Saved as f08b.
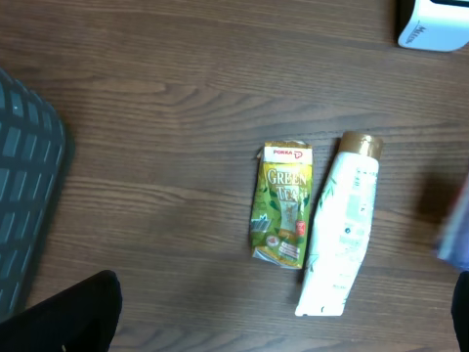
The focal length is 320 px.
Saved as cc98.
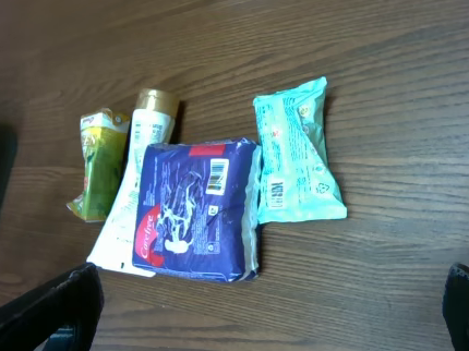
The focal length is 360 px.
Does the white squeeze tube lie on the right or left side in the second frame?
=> left
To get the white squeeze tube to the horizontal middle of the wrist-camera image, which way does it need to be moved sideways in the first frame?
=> left
